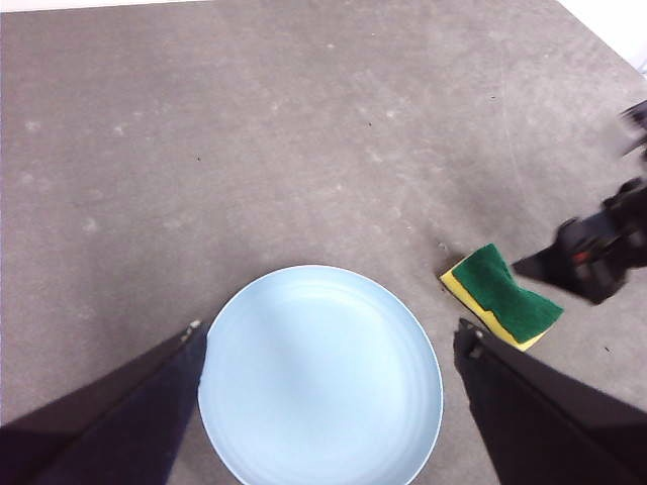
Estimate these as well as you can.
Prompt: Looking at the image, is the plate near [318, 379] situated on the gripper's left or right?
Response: left

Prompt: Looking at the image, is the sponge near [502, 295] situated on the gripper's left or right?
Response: right

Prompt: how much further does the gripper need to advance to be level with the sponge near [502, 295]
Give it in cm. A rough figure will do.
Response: 30 centimeters

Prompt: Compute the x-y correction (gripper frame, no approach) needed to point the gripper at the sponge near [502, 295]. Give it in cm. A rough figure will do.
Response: 17 centimeters right, 14 centimeters down

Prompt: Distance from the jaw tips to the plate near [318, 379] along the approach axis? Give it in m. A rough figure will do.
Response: 0.21 meters

